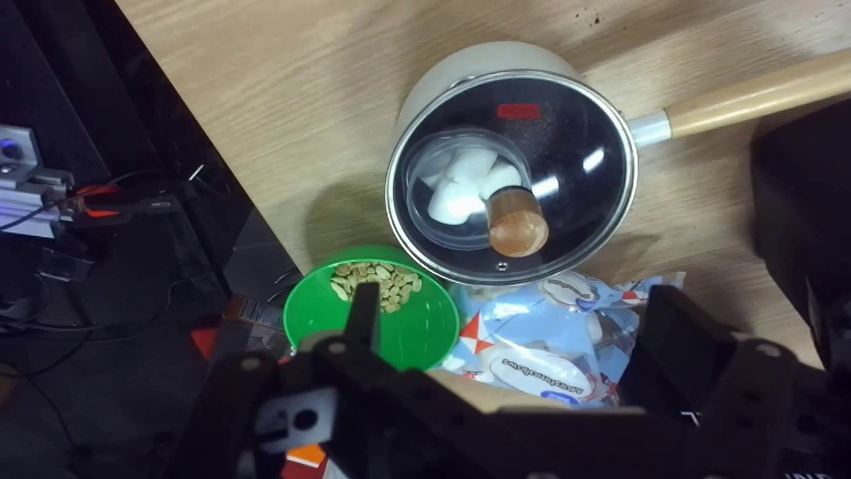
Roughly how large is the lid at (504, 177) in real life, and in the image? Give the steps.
True span ≈ 15.9 cm
Edges: (387, 177), (635, 177)
Apparent span = 635 − 387 = 248 px
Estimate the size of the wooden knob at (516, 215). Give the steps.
True span ≈ 4.3 cm
Edges: (514, 187), (521, 256)
Apparent span = √((521 − 514)² + (256 − 187)²) = 69 px
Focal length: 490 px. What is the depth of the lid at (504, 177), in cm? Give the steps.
Distance from the camera = focal length × true span ÷ apparent span = 490 × 15.9 ÷ 248 = 31.4 cm
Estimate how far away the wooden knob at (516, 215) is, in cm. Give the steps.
Distance from the camera = focal length × true span ÷ apparent span = 490 × 4.3 ÷ 69 = 30.5 cm
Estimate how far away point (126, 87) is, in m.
0.40
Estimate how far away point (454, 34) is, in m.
0.35
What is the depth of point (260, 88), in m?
0.38
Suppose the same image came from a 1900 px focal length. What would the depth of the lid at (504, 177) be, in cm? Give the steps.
Distance from the camera = focal length × true span ÷ apparent span = 1900 × 15.9 ÷ 248 = 121.8 cm
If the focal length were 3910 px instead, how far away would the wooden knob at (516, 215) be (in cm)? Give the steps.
Distance from the camera = focal length × true span ÷ apparent span = 3910 × 4.3 ÷ 69 = 243.7 cm
